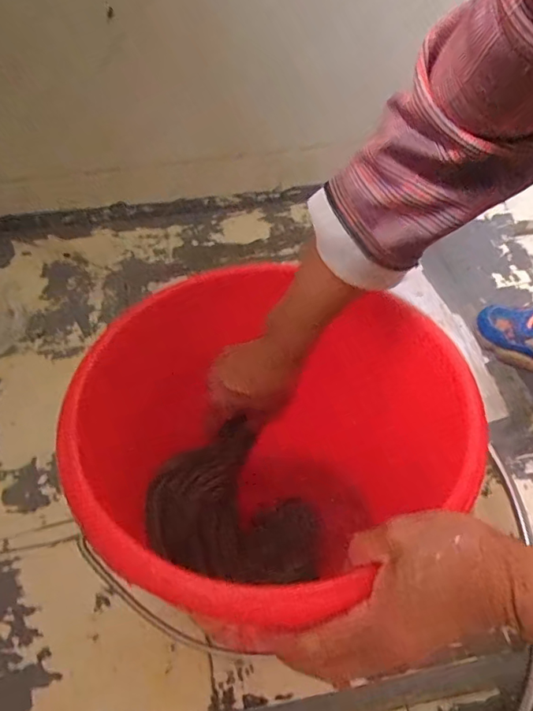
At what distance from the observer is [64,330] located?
2.532 feet

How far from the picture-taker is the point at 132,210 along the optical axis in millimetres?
918

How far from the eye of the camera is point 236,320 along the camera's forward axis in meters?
0.494

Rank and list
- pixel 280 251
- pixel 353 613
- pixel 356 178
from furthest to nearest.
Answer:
1. pixel 280 251
2. pixel 356 178
3. pixel 353 613

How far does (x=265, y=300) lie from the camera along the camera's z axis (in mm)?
492

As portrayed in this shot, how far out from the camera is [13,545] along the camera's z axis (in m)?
0.569

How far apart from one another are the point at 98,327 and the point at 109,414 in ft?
1.223

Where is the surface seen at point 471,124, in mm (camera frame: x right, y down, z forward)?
(113, -127, 278)

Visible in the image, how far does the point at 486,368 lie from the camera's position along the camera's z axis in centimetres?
73.5

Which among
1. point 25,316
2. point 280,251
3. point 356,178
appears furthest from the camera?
point 280,251

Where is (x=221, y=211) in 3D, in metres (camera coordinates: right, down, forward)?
(-0.084, -0.267, 0.939)

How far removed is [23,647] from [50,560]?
3.43 inches

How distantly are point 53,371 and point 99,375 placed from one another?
0.350 m

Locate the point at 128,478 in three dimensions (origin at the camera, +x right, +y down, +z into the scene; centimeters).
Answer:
(-12.3, 10.9, 44.9)

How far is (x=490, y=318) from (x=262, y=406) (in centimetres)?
45.3

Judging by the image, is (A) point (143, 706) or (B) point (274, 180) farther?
(B) point (274, 180)

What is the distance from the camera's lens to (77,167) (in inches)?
31.70

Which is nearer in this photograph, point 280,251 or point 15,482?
point 15,482

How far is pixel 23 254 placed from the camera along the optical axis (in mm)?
870

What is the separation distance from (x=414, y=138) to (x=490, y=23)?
0.266 feet

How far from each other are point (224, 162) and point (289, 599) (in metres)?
0.759

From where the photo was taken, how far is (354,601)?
0.902ft

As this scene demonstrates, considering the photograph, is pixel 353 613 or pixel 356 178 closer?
pixel 353 613
